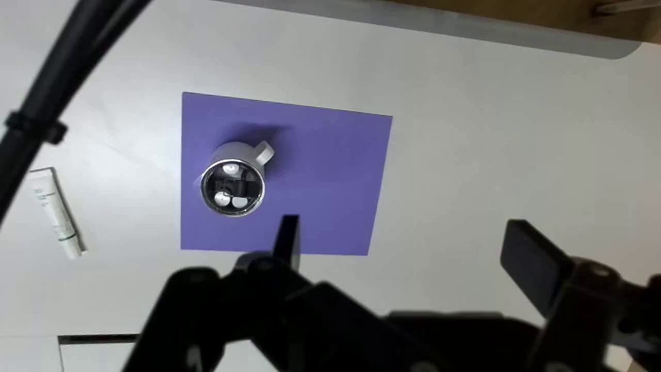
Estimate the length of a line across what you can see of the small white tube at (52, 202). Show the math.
True span ≈ 14.4 cm
Opposite edges: (39, 169), (74, 258)
Span in the image = √((74 − 39)² + (258 − 169)²) = 96 px
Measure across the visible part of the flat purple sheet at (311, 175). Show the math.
True span ≈ 32.7 cm
Opposite edges: (181, 171), (382, 178)
Span in the image = √((382 − 181)² + (178 − 171)²) = 201 px
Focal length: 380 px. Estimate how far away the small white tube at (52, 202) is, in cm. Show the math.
Depth = focal length × true span / span in the image = 380 × 14.4 / 96 = 57.0 cm
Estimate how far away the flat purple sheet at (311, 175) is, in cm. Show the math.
Depth = focal length × true span / span in the image = 380 × 32.7 / 201 = 61.8 cm
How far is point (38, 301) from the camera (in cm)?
62.1
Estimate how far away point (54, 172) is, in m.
0.56
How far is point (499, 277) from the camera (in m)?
0.78
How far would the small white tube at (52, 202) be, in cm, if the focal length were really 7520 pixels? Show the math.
Depth = focal length × true span / span in the image = 7520 × 14.4 / 96 = 1128.0 cm
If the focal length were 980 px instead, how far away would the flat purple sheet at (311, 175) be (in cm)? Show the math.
Depth = focal length × true span / span in the image = 980 × 32.7 / 201 = 159.4 cm
